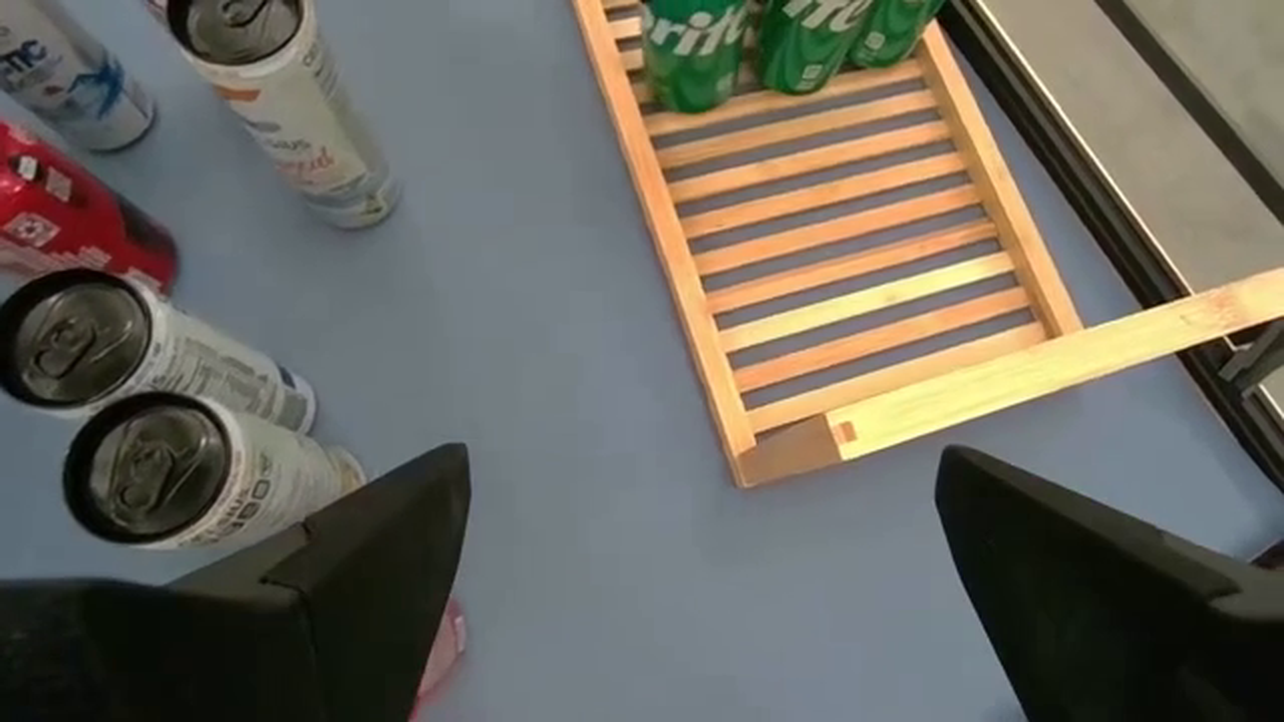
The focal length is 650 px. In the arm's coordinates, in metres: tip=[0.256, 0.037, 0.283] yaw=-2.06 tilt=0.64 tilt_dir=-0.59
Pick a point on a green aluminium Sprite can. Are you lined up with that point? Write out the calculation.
Green aluminium Sprite can: pixel (703, 49)
Going straight down, the gripper lands at: (635, 529)
Offset right in the picture ≈ 0.037 m
Offset up in the picture ≈ 0.286 m
Picture right, in the arm's axes = (cos(yaw), sin(yaw)) = (cos(-2.06), sin(-2.06)) = (-0.470, -0.883)
Picture up, in the arm's axes = (-sin(yaw), cos(yaw)) = (0.883, -0.470)
Move = offset right × picture right + offset up × picture up = 0.037 × (-0.470, -0.883) + 0.286 × (0.883, -0.470) = (0.235, -0.167) m
New position = tip + move = (0.256, 0.037) + (0.235, -0.167) = (0.491, -0.130) m
Length of the move = √(0.235² + (-0.167)²) = 0.288 m
Lined up (within 0.02 m)? 0.288 ≥ 0.02, so no
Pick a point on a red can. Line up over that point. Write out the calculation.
Red can: pixel (73, 227)
Going straight down, the gripper lands at: (635, 529)
Offset right in the picture ≈ -0.282 m
Offset up in the picture ≈ 0.140 m
Picture right, in the arm's axes = (cos(yaw), sin(yaw)) = (cos(-2.06), sin(-2.06)) = (-0.470, -0.883)
Picture up, in the arm's axes = (-sin(yaw), cos(yaw)) = (0.883, -0.470)
Move = offset right × picture right + offset up × picture up = -0.282 × (-0.470, -0.883) + 0.140 × (0.883, -0.470) = (0.256, 0.183) m
New position = tip + move = (0.256, 0.037) + (0.256, 0.183) = (0.512, 0.220) m
Length of the move = √(0.256² + 0.183²) = 0.315 m
Already lined up (within 0.02 m)? 0.315 ≥ 0.02, so no
